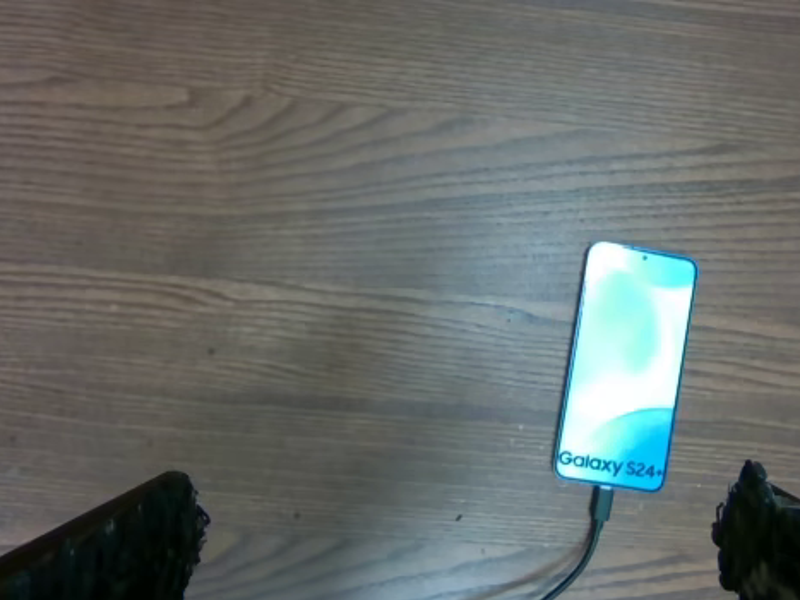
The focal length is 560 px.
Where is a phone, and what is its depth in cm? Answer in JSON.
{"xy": [634, 311], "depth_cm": 37.0}
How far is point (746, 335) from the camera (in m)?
0.383
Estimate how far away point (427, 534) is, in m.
0.364
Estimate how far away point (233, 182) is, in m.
0.360
